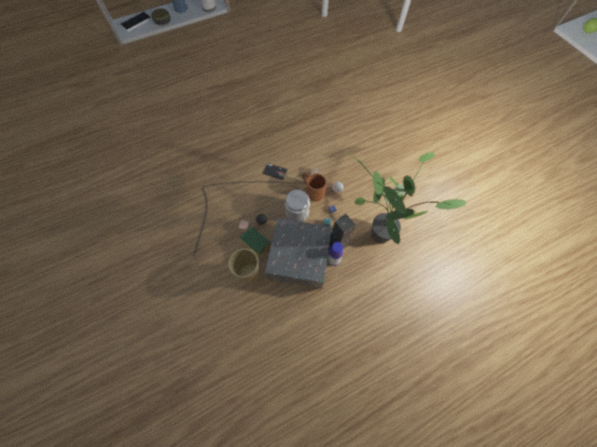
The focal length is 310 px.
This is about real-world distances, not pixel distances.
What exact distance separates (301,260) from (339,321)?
0.22 meters

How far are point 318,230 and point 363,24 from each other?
1.18 meters

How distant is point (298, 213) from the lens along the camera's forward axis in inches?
39.37

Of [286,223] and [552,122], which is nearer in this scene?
[286,223]

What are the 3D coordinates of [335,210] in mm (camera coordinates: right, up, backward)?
(130, 44, -1076)

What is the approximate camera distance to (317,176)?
3.506 feet

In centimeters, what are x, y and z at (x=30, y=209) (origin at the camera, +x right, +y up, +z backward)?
(-95.5, 4.8, -108.7)

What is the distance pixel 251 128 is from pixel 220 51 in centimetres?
49.6

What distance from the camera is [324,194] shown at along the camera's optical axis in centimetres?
108.8

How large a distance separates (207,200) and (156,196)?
191 mm

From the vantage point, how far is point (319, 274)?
0.91 m

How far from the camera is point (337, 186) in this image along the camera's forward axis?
1090 millimetres

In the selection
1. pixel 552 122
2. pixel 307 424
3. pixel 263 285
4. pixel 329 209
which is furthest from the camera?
pixel 552 122

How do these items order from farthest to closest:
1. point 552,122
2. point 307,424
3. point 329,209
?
point 552,122, point 329,209, point 307,424

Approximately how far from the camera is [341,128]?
4.084 ft

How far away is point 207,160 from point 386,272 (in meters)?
0.78

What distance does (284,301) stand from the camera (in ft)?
3.14

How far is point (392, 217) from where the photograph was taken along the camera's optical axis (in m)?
0.79

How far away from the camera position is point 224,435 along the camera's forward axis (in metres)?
0.81

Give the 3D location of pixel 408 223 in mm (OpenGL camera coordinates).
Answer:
(384, -2, -1070)

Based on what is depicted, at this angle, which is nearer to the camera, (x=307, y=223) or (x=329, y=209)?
(x=307, y=223)

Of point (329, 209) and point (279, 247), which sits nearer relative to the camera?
point (279, 247)

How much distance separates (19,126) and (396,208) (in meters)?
1.51
